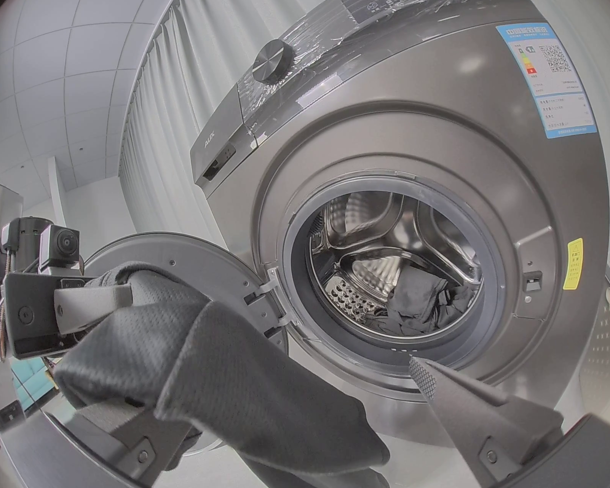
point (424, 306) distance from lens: 355 millimeters
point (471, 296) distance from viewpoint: 359 millimeters
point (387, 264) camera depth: 536 millimeters
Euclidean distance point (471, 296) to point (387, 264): 241 millimeters
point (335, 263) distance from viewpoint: 643 millimeters
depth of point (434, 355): 243 millimeters
